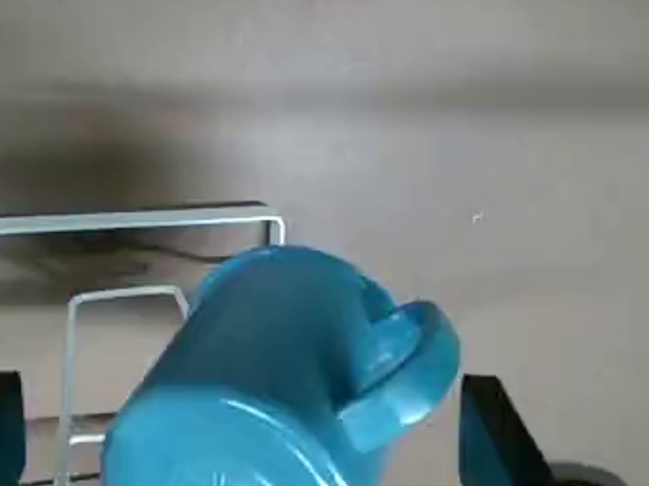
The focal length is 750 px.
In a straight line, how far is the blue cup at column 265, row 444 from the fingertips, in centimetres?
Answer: 1.6
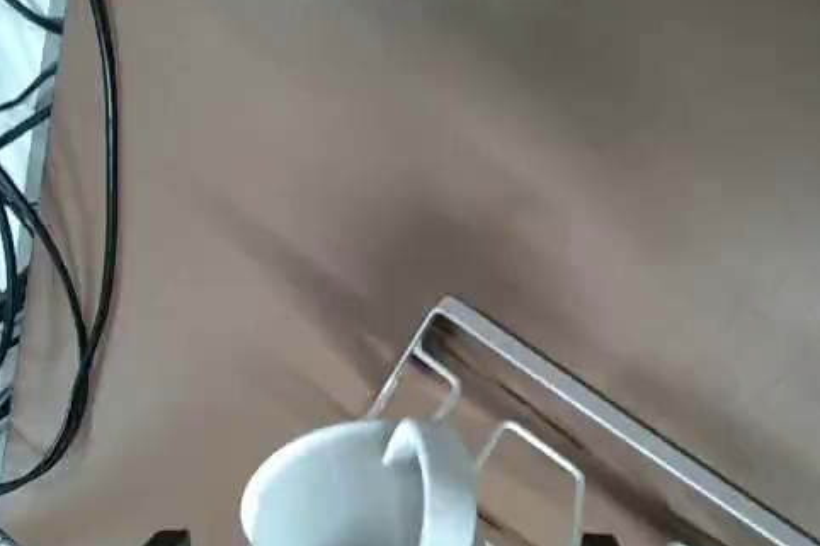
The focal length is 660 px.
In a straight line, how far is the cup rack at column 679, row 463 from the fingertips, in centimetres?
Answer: 15.7
